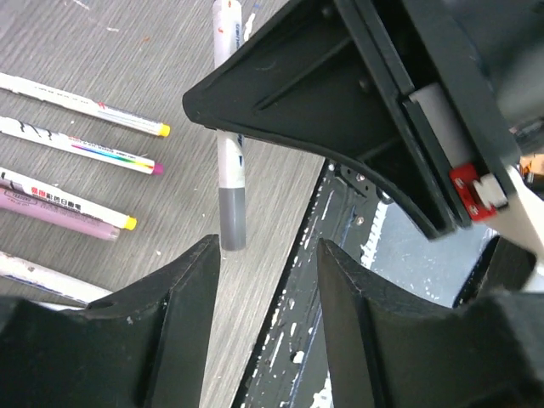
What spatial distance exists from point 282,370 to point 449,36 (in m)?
0.331

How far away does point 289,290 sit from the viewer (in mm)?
352

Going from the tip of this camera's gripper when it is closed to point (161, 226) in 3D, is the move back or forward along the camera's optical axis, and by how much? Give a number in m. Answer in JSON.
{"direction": "forward", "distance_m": 0.117}

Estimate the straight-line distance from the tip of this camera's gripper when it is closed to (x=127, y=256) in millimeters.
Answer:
148

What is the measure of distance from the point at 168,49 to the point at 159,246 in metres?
0.161

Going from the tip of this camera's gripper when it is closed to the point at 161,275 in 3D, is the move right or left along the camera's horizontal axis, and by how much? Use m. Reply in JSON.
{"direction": "left", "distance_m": 0.030}

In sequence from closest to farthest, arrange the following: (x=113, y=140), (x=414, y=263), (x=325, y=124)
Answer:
(x=325, y=124) → (x=113, y=140) → (x=414, y=263)

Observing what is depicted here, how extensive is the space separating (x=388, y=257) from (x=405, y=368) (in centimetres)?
43.5

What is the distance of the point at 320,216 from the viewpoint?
0.383 meters

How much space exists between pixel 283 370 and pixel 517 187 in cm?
30.5

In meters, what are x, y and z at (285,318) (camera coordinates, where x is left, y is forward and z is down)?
(-0.013, 0.347, 0.118)

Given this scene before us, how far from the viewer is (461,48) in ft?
0.327

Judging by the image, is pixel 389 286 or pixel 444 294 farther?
pixel 444 294

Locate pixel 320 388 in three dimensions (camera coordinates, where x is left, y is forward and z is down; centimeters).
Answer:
(-5.4, 37.3, 20.7)

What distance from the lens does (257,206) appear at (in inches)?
12.92

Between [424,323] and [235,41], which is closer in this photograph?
[424,323]

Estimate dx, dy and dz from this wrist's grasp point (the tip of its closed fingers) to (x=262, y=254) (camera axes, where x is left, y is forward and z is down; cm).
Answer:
(0.8, 18.1, 3.2)

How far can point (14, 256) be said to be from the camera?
0.205m

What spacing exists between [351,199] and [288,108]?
296mm

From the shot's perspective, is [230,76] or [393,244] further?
[393,244]

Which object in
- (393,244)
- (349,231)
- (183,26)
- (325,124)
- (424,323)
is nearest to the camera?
(424,323)

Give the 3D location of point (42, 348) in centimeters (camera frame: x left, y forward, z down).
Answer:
(2.5, 3.6, 1.6)

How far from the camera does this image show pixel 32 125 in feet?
0.701

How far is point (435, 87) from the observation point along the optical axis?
108 mm

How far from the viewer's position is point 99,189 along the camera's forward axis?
238 mm

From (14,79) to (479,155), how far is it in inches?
9.95

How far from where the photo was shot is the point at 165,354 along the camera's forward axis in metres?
0.067
